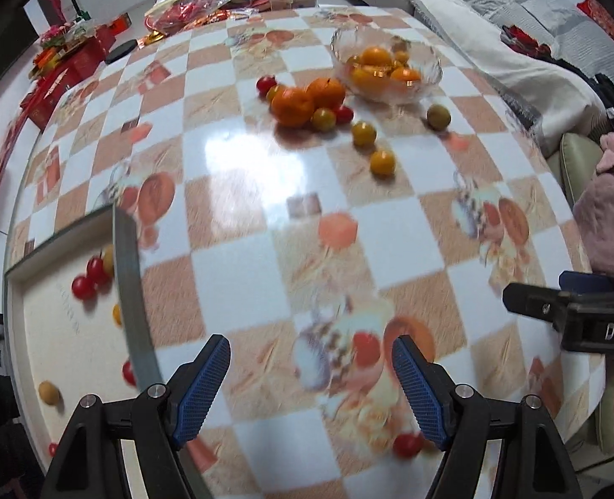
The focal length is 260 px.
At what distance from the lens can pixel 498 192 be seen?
21.0cm

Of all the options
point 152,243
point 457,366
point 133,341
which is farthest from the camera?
point 152,243

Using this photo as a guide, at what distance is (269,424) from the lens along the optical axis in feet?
0.487

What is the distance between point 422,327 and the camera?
0.171 m

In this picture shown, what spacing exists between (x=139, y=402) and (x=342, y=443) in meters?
0.146

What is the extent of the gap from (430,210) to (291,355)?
0.159 meters

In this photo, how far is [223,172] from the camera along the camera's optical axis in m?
0.207

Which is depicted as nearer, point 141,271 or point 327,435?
point 327,435

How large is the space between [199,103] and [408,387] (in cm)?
30.7

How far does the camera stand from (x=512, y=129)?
0.232m

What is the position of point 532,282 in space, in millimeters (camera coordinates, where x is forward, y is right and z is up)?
(181, 218, -27)

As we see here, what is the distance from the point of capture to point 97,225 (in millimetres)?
174

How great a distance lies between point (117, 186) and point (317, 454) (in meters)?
0.294

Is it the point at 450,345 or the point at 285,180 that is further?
the point at 285,180

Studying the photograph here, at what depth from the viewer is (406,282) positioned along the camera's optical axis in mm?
182

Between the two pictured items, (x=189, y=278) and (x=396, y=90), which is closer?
(x=189, y=278)

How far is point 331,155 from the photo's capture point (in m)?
0.214

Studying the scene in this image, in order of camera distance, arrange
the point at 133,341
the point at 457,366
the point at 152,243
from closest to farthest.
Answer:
1. the point at 133,341
2. the point at 457,366
3. the point at 152,243

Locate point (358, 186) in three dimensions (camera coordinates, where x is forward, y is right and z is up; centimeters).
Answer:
(20.5, 4.1, 5.1)

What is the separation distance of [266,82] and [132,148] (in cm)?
15.7

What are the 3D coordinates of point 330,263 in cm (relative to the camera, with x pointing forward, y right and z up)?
(18.5, 1.7, -1.0)

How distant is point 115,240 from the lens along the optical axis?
152mm

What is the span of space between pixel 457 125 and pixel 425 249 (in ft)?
0.558
